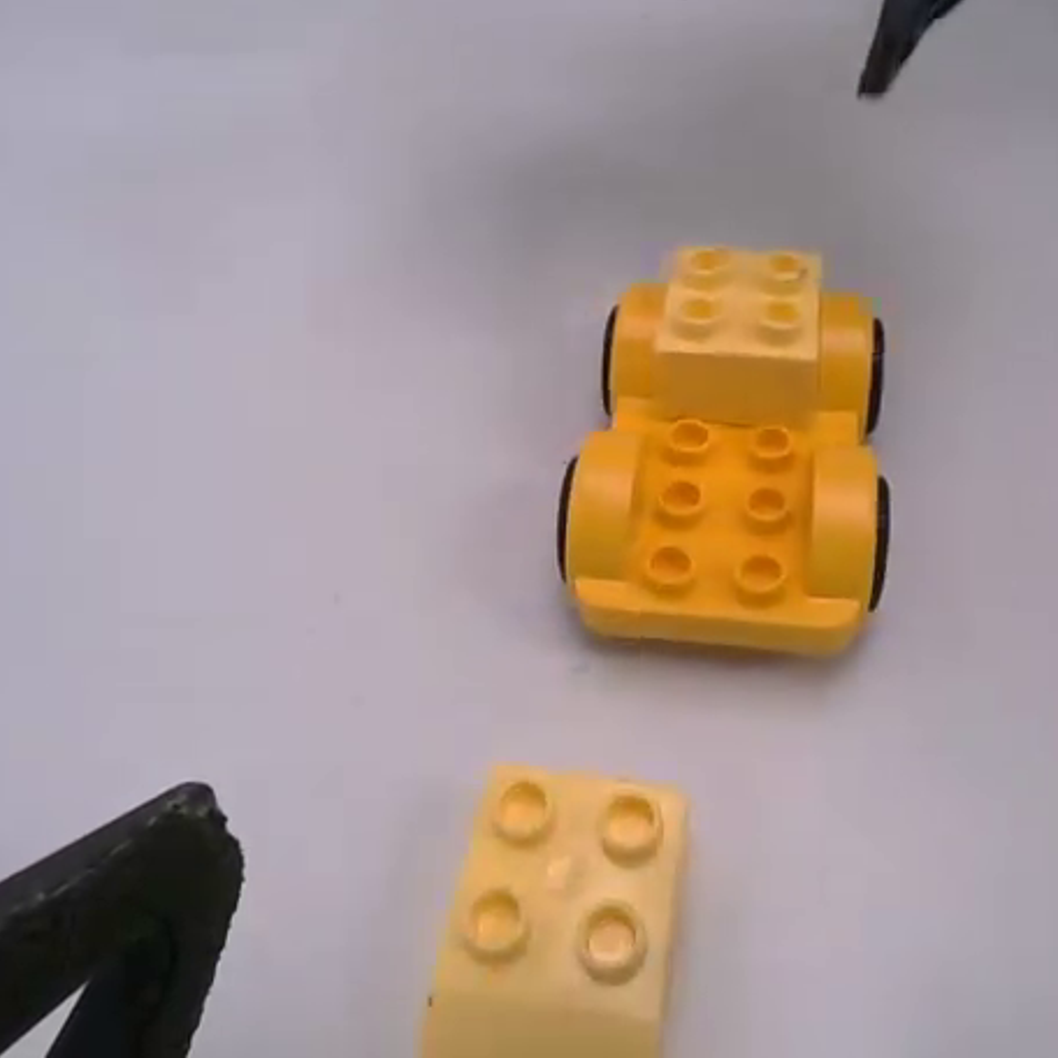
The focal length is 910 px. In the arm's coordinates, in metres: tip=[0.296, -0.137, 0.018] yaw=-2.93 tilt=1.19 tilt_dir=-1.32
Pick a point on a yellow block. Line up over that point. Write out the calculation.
Yellow block: pixel (555, 952)
Going straight down, the gripper lands at: (705, 992)
Error right in the picture ≈ -0.019 m
Error up in the picture ≈ 0.000 m
Picture right, in the arm's axes = (cos(yaw), sin(yaw)) = (cos(-2.93), sin(-2.93)) = (-0.978, -0.210)
Picture up, in the arm's axes = (-sin(yaw), cos(yaw)) = (0.210, -0.978)
Move = error right * picture right + error up * picture up = -0.019 * (-0.978, -0.210) + 0.000 * (0.210, -0.978) = (0.019, 0.004) m
New position = tip + move = (0.296, -0.137) + (0.019, 0.004) = (0.315, -0.133) m
Distance to move = sqrt(0.019^2 + 0.004^2) = 0.019 m
Lined up already (within 0.02 m)? 0.019 < 0.02, so yes
